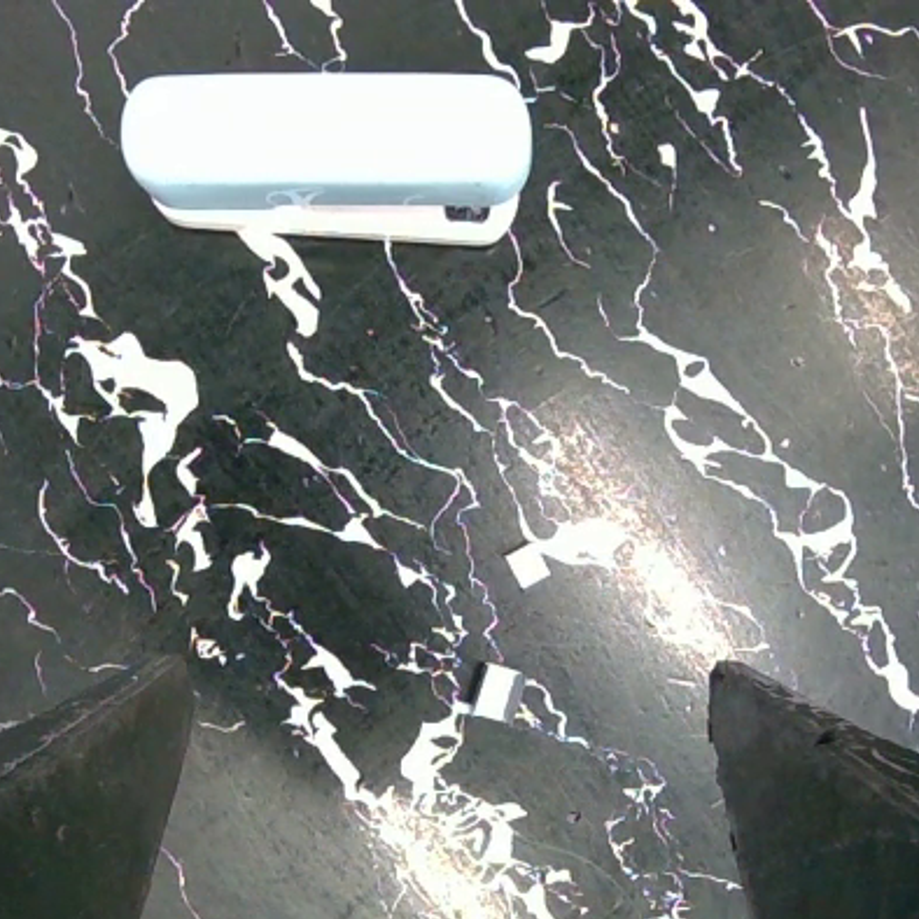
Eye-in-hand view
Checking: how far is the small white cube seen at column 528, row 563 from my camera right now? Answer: About 28.1 centimetres
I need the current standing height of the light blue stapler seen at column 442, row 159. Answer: About 5.2 centimetres
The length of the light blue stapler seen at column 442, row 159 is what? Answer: About 10.3 centimetres
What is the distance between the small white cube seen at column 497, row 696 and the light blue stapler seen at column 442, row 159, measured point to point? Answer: About 15.3 centimetres
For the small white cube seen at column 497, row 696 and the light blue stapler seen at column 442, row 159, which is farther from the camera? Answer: The small white cube
